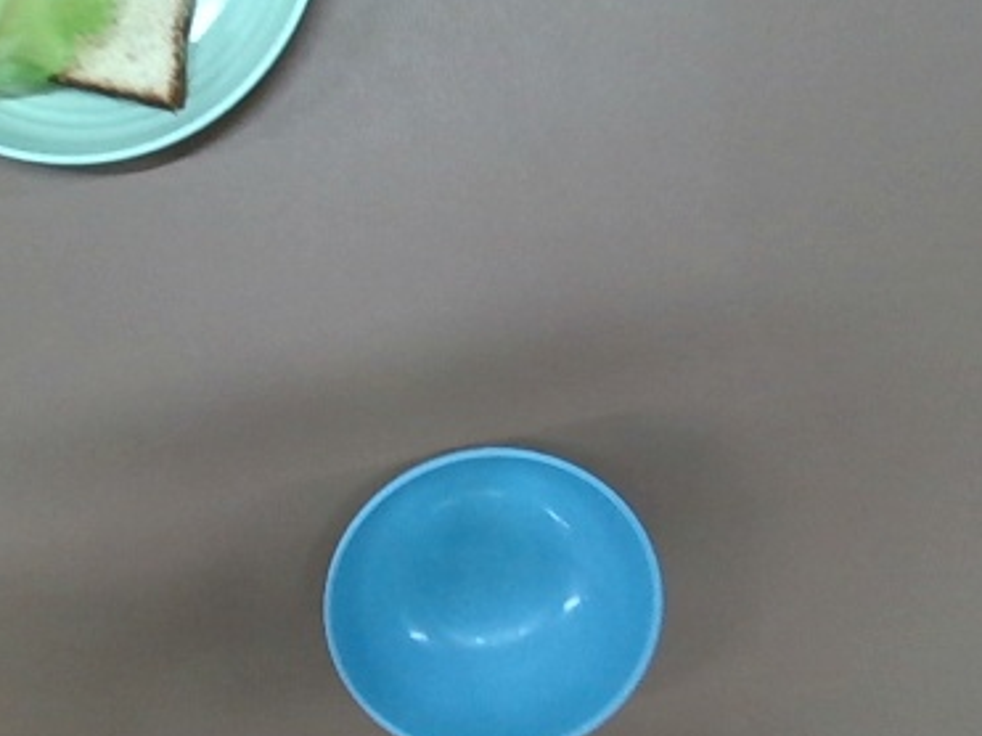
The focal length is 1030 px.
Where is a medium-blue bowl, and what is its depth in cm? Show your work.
Location: (493, 589)
Opposite edges: (326, 604), (663, 604)
Span in pixels = 663 - 326 = 337 px
Real span ≈ 13.5 cm
Depth = focal length · real span / span in pixels = 1030 · 13.5 / 337 = 41.3 cm
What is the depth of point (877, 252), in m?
0.43
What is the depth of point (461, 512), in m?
0.44
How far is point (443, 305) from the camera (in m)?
0.43
